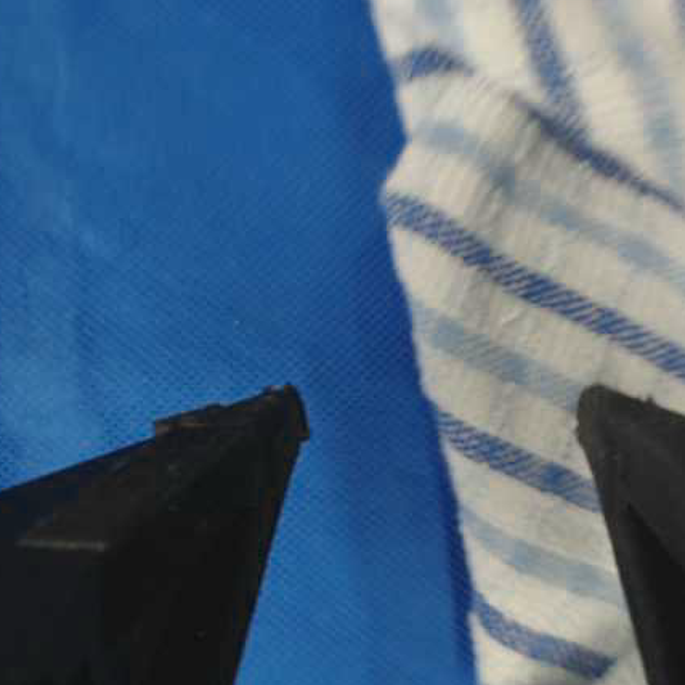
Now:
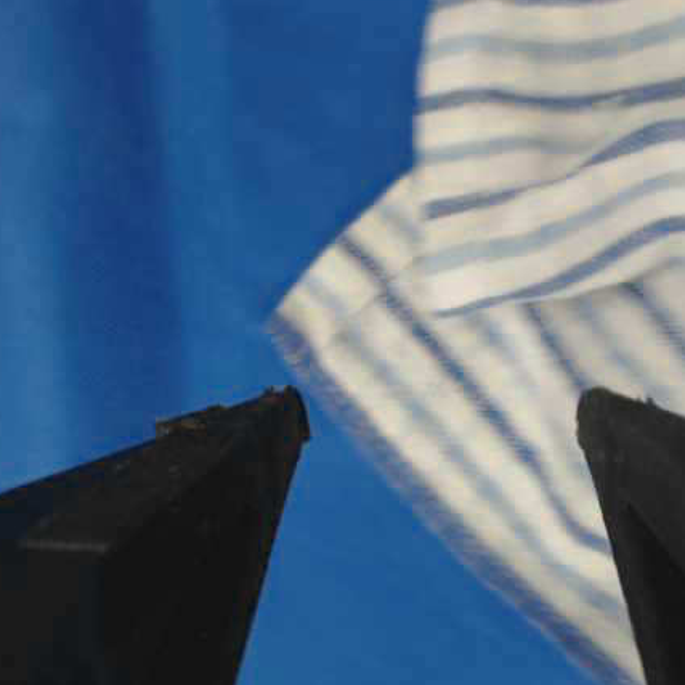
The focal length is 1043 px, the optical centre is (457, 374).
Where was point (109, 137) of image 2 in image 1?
out of view
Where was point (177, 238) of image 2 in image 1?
out of view
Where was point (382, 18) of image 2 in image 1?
out of view
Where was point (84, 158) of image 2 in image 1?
out of view
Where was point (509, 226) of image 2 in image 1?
[443, 108]
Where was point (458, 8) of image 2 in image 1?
out of view
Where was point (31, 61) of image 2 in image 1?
out of view
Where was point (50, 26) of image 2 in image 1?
out of view
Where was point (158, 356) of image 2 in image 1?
out of view
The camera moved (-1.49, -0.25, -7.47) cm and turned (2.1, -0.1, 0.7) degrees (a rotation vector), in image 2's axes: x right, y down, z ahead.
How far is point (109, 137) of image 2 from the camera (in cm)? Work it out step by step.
In image 1: out of view, so can't triangulate
Depth by eye ≈ 25.5 cm
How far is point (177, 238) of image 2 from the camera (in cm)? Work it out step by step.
In image 1: out of view, so can't triangulate
Depth by eye ≈ 25.6 cm
